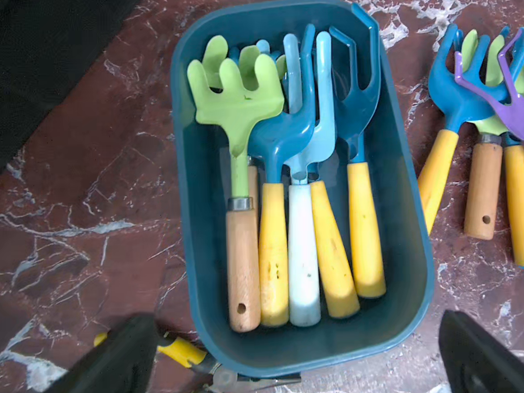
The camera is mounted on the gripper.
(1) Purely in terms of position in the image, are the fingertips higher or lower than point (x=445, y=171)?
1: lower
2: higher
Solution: 1
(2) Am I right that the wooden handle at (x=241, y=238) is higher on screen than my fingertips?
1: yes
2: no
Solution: 1
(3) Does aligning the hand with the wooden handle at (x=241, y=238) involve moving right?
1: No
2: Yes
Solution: 1
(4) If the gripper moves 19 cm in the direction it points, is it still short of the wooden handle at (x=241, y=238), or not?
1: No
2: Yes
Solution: 1
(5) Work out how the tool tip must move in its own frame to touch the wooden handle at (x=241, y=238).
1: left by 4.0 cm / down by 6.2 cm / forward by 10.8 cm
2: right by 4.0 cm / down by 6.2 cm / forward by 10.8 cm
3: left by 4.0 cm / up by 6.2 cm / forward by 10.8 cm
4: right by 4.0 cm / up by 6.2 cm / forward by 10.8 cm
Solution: 1
